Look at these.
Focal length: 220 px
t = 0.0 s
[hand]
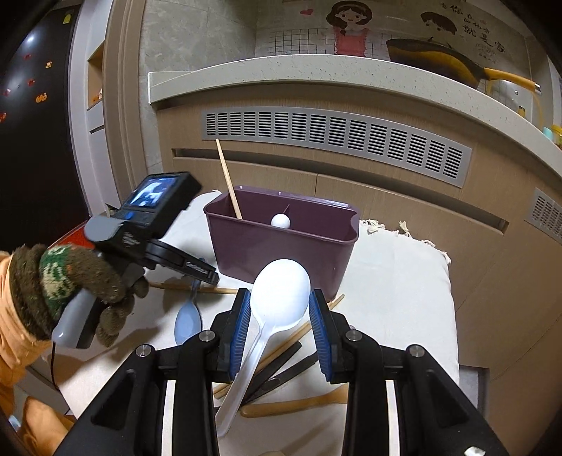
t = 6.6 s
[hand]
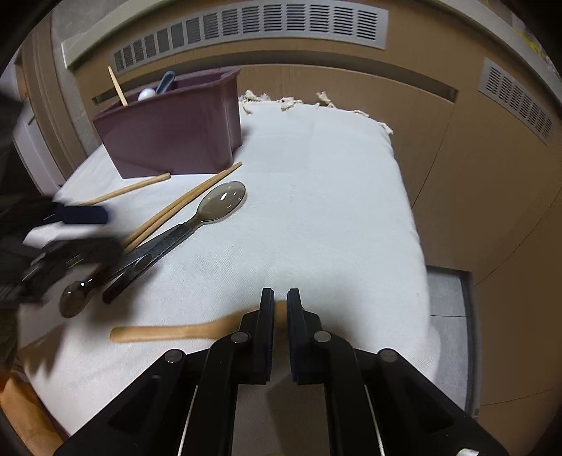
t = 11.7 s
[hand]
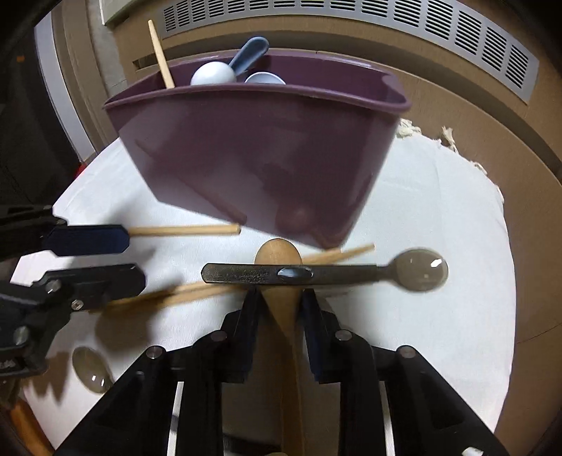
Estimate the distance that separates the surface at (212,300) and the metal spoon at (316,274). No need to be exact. 66mm
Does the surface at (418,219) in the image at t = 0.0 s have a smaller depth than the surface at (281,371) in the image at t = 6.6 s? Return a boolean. false
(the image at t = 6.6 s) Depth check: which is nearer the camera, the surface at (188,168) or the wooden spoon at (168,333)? the wooden spoon at (168,333)
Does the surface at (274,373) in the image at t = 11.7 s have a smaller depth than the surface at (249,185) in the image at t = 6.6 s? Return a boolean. true
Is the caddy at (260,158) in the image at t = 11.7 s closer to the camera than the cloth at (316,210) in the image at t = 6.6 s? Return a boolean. true
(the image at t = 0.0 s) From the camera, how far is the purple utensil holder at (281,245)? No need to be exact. 243mm
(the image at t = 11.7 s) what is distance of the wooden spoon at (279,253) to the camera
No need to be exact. 130mm
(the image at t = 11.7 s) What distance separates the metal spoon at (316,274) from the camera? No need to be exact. 120mm
